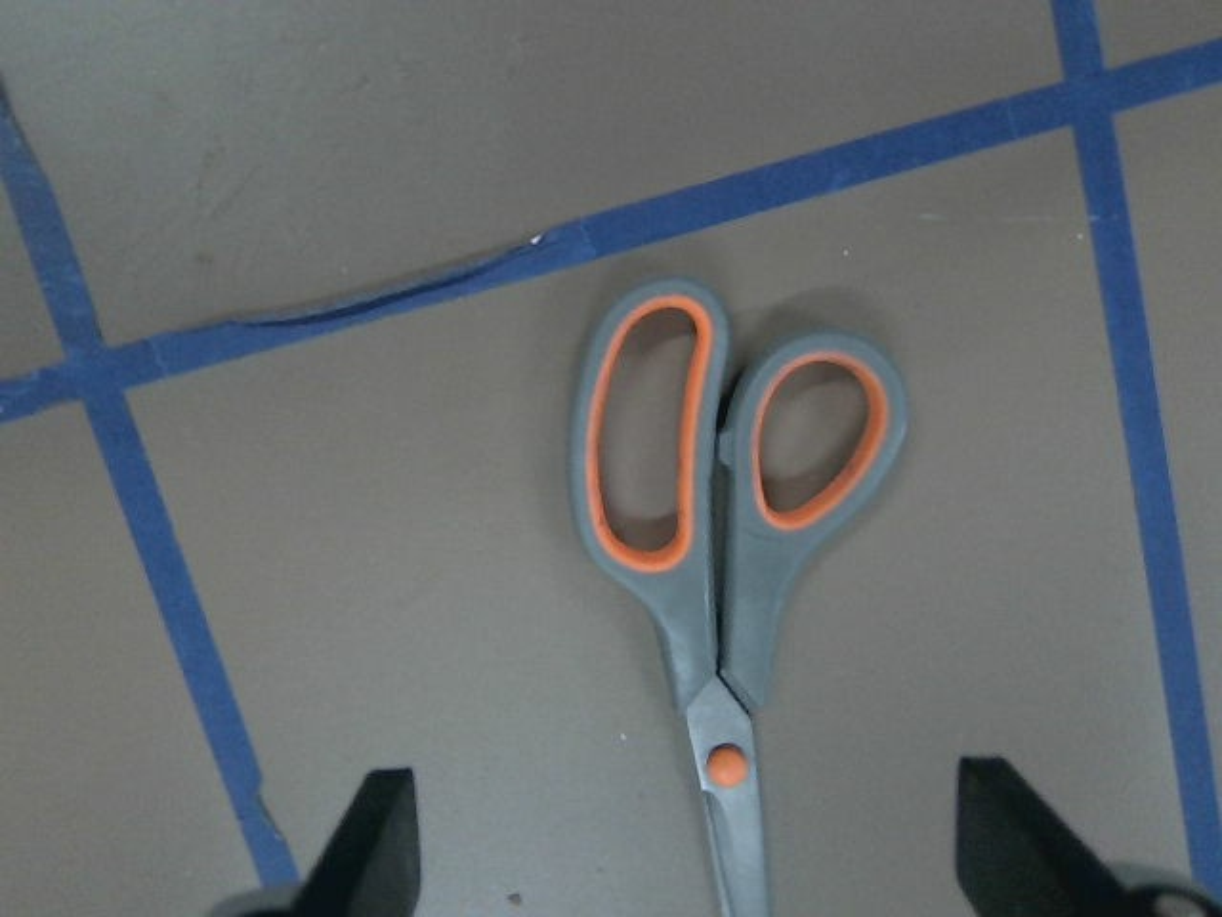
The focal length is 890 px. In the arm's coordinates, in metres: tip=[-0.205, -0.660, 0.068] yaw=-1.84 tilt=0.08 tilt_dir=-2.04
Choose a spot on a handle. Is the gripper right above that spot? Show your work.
Handle: pixel (669, 577)
Spot straight below the gripper: (646, 666)
Offset right in the picture ≈ 0.004 m
Offset up in the picture ≈ 0.026 m
Picture right, in the arm's axes = (cos(yaw), sin(yaw)) = (cos(-1.84), sin(-1.84)) = (-0.266, -0.964)
Picture up, in the arm's axes = (-sin(yaw), cos(yaw)) = (0.964, -0.266)
Move = offset right · picture right + offset up · picture up = 0.004 · (-0.266, -0.964) + 0.026 · (0.964, -0.266) = (0.024, -0.011) m
Target = tip + move = (-0.205, -0.660) + (0.024, -0.011) = (-0.181, -0.671) m
Length of the move = √(0.024² + (-0.011)²) = 0.026 m
Lined up (within 0.02 m)? 0.026 ≥ 0.02, so no
